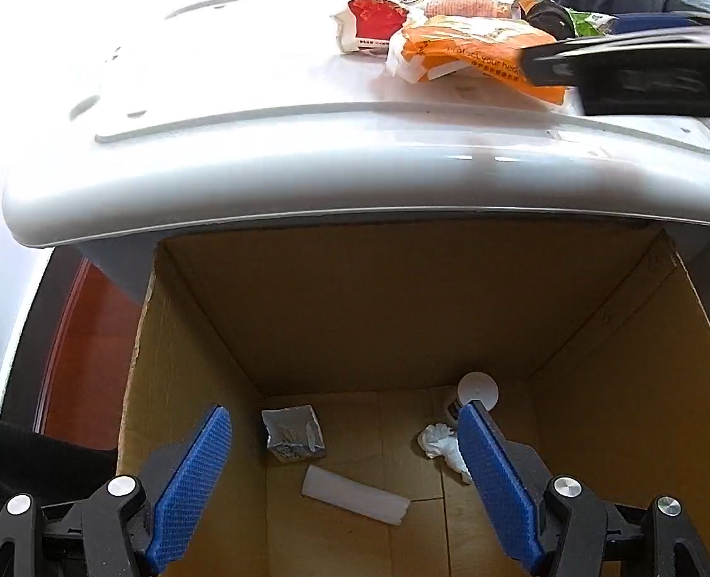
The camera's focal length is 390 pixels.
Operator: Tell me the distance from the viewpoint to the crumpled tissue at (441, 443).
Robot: 41.1 cm.
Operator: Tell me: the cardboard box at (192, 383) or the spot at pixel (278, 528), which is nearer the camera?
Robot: The cardboard box at (192, 383).
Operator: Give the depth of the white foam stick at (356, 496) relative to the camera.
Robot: 39.1 cm.
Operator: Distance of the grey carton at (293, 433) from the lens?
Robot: 37.5 cm.
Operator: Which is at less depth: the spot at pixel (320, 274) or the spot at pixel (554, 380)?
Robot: The spot at pixel (320, 274).
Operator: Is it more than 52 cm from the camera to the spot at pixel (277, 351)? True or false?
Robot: False.
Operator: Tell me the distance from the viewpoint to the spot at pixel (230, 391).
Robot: 33.1 cm.
